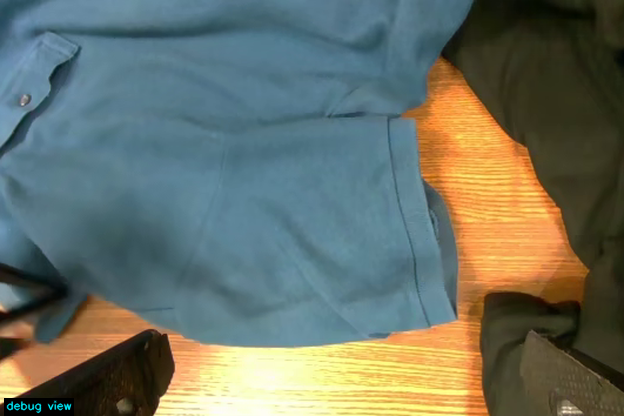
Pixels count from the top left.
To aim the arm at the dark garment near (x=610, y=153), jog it 170 millimetres to the right and 3 millimetres up.
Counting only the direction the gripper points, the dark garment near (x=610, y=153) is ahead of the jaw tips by 168 millimetres.
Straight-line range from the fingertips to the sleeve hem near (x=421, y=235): 168 millimetres.
